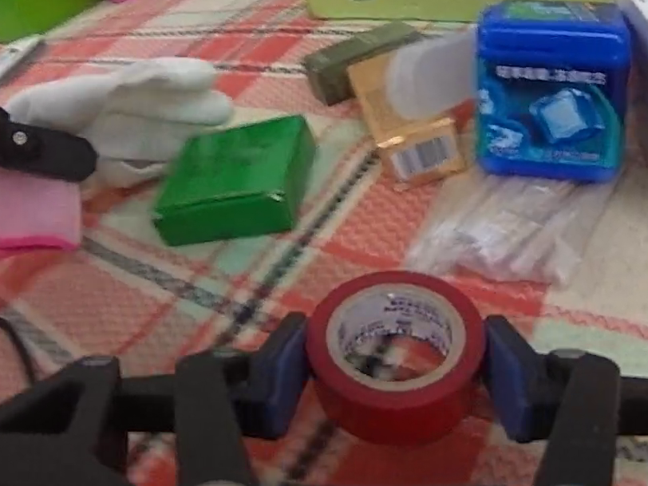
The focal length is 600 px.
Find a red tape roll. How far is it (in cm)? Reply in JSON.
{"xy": [420, 409], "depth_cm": 11.0}
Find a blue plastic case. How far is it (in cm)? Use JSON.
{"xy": [553, 63], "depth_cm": 19.2}
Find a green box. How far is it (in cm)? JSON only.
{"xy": [239, 182], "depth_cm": 22.9}
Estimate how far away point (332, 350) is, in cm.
12.1
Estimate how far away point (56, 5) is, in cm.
59.1
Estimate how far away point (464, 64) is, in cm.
22.1
